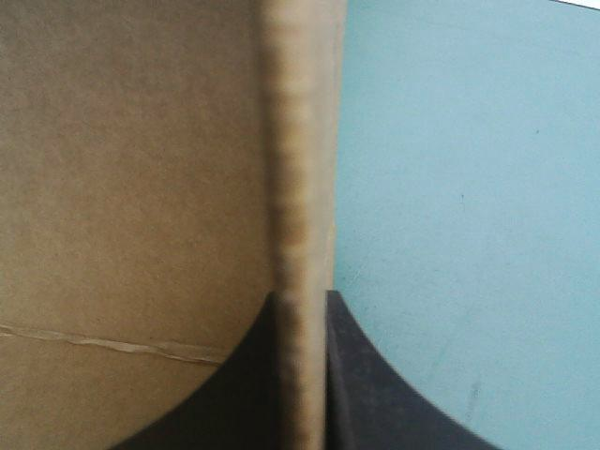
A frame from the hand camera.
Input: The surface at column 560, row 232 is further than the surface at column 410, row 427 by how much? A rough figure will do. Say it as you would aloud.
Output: thirty-one centimetres
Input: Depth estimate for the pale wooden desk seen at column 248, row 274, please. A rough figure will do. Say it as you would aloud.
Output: not in the image
